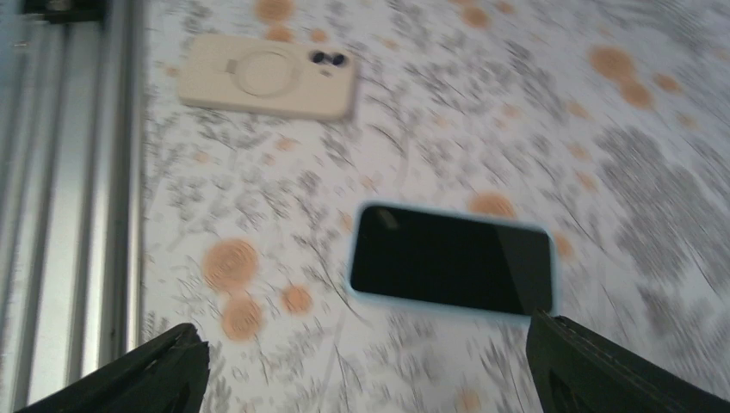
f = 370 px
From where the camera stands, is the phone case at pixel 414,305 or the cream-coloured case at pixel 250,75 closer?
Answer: The phone case
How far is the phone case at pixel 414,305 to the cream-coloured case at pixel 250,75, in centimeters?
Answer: 23.5 cm
